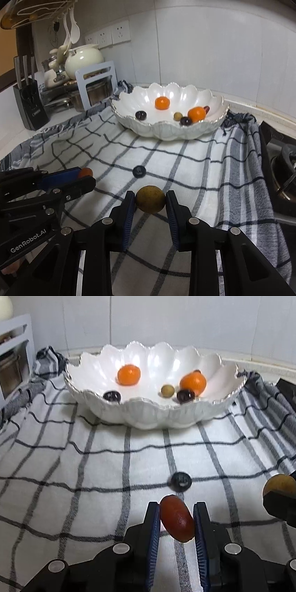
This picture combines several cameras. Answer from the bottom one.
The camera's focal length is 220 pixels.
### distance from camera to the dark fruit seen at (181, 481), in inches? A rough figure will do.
9 in

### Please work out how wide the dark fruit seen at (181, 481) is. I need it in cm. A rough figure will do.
2 cm

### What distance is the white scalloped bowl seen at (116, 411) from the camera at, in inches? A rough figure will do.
9 in

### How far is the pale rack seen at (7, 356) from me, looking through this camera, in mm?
288 mm

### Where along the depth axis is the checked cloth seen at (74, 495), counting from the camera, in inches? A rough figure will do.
8 in

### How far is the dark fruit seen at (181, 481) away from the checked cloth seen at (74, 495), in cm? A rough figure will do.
11 cm

